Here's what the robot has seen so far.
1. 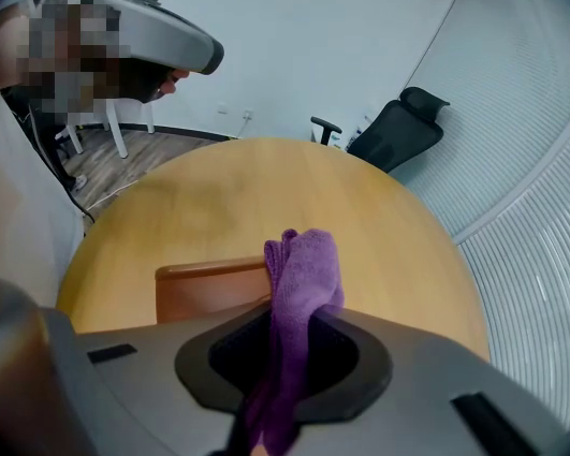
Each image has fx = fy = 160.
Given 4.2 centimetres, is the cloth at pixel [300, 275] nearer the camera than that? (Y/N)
N
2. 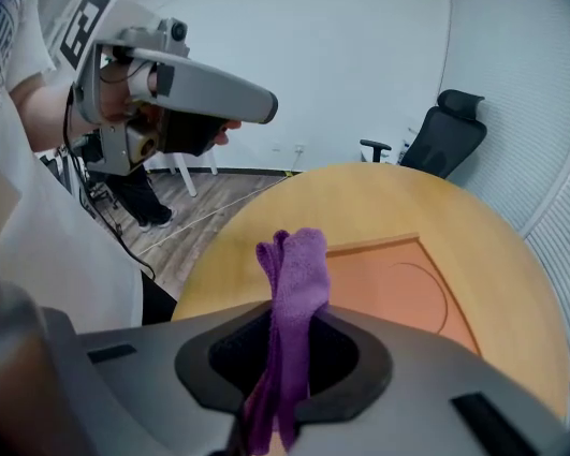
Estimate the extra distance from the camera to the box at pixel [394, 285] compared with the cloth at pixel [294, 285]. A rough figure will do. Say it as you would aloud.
five centimetres
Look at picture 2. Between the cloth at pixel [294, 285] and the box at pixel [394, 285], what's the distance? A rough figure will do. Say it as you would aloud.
twelve centimetres
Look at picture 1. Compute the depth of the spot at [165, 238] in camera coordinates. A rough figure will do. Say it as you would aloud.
nineteen centimetres
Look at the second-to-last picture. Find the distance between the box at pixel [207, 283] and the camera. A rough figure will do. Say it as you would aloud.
twelve centimetres
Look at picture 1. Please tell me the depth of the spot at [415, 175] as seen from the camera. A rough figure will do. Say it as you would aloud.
eighty-two centimetres
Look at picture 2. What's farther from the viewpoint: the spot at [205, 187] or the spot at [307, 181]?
the spot at [205, 187]
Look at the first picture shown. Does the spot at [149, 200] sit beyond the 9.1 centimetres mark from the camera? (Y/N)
Y
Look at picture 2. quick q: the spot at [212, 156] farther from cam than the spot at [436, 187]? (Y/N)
Y
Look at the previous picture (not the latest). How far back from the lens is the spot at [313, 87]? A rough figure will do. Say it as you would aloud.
one hundred sixteen centimetres
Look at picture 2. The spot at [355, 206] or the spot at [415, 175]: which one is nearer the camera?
the spot at [355, 206]
